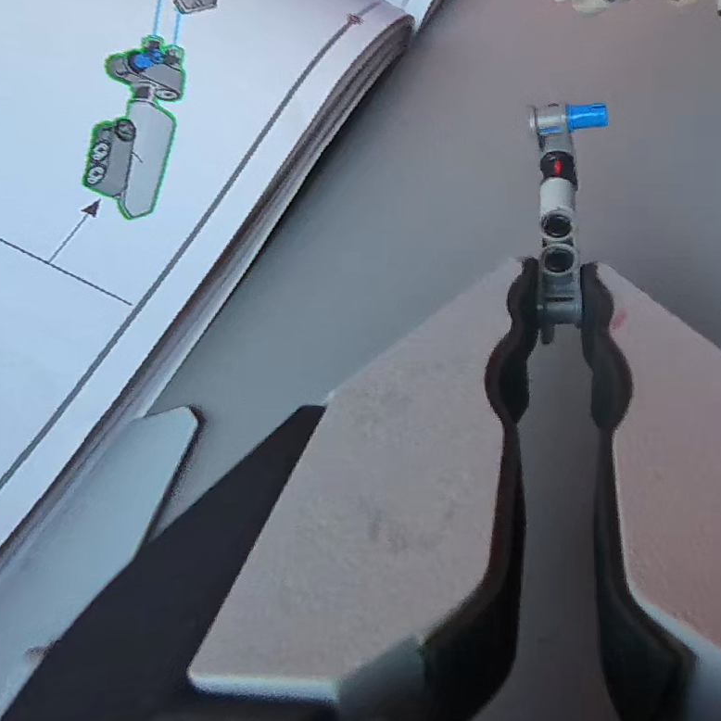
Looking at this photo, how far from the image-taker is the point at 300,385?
0.562 ft

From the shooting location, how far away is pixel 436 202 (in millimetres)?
192

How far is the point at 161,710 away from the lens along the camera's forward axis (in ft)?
0.230

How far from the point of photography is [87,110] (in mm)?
174

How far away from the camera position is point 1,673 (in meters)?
0.147

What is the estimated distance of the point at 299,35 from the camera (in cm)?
17.6

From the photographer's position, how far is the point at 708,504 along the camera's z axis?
7.5 centimetres
